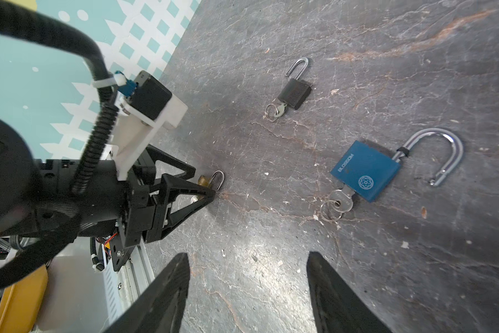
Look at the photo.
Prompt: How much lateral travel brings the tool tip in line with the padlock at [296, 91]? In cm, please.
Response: Right 5.9 centimetres

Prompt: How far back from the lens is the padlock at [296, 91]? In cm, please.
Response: 21.8 centimetres

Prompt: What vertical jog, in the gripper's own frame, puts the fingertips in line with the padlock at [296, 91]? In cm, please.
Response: Up 5.6 centimetres

